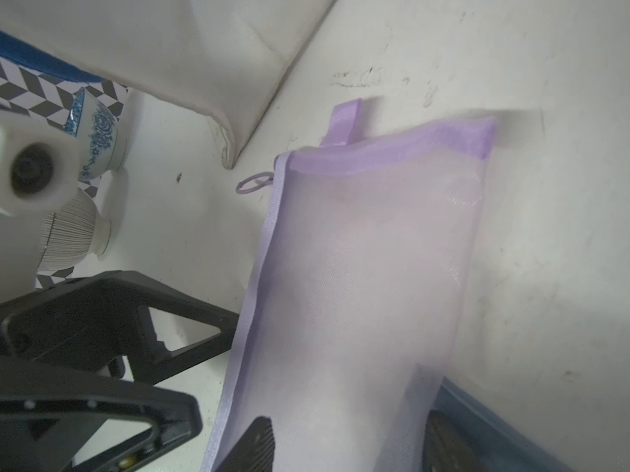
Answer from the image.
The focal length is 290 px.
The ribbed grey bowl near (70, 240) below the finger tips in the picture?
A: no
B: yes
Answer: A
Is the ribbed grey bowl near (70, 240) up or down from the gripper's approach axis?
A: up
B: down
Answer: B
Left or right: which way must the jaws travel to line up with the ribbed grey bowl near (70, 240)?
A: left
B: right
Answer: A
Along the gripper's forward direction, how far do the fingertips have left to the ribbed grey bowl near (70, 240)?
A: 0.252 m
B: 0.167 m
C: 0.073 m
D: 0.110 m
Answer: A
